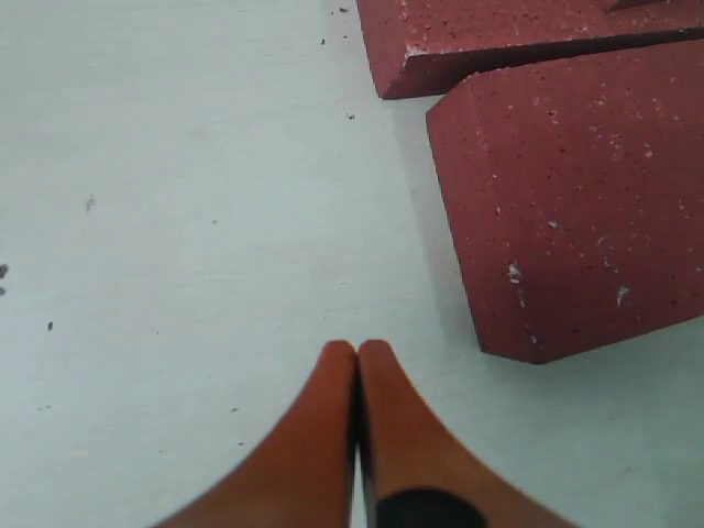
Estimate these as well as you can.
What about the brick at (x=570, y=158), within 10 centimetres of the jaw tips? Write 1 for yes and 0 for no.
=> 0
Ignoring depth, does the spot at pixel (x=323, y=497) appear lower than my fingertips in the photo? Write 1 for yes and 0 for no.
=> 1
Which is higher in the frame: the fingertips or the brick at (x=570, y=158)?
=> the brick at (x=570, y=158)
